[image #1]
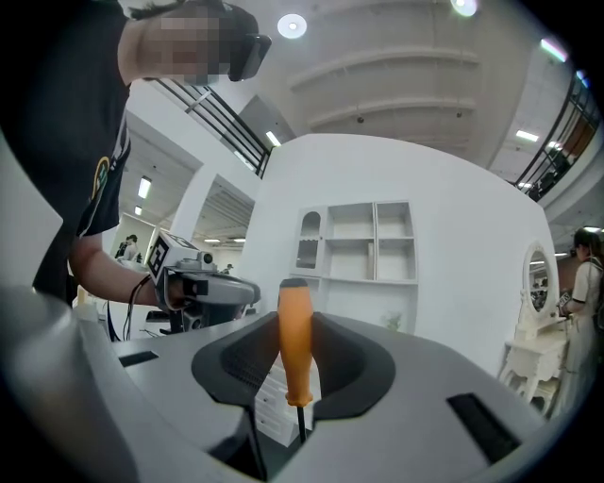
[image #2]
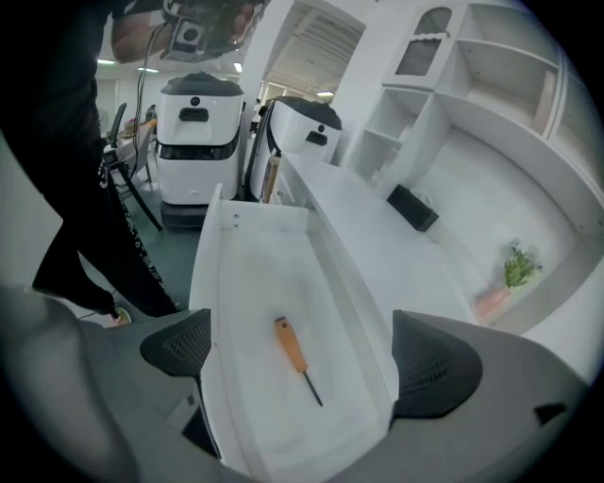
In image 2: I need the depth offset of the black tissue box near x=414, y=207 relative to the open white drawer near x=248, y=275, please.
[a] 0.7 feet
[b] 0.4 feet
[a] 0.7 feet
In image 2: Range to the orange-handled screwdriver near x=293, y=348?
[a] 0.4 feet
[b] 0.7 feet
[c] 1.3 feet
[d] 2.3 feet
[b] 0.7 feet
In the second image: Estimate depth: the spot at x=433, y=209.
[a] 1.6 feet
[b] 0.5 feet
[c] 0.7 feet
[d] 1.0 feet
[a] 1.6 feet
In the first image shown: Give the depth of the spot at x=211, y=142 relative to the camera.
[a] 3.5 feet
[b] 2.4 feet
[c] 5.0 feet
[c] 5.0 feet
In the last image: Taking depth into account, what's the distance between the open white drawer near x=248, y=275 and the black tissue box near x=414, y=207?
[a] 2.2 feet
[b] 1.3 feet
[a] 2.2 feet
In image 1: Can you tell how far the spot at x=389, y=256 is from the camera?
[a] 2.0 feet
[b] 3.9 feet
[b] 3.9 feet
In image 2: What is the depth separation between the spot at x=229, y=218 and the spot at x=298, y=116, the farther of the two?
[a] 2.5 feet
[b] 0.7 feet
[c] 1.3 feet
[c] 1.3 feet
